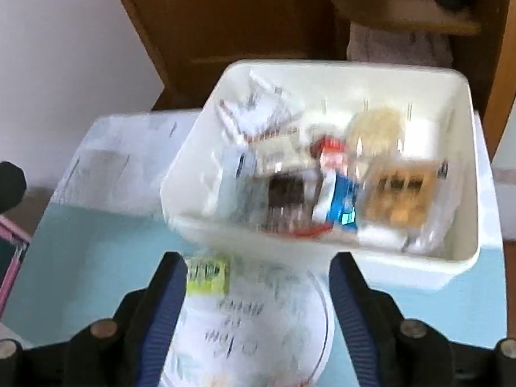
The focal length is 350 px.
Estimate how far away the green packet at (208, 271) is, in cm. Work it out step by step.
True size ≈ 4.4 cm
Opposite edges: (208, 255), (208, 295)
Size in the image = 295 − 255 = 40 px
Depth = focal length × true size ÷ size in the image = 350 × 4.4 ÷ 40 = 38.5 cm
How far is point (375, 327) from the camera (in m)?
0.08
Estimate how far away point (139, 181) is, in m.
0.51
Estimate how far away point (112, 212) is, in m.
0.48
